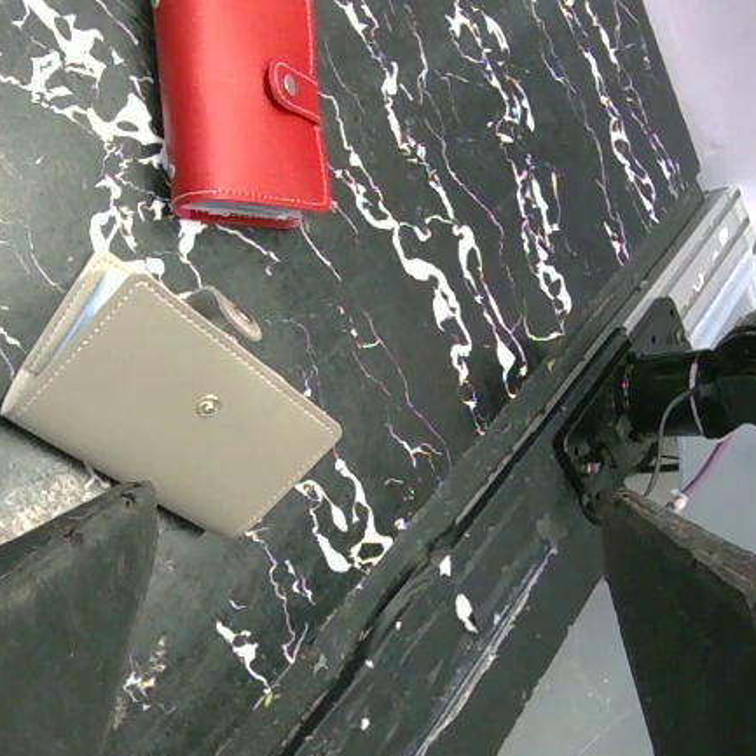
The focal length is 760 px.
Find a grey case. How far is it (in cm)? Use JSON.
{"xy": [147, 397], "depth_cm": 27.4}
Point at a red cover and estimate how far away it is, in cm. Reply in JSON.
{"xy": [234, 30], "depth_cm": 31.7}
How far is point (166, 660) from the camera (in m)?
0.318
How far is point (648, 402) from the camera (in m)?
0.546
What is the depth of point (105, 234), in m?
0.310
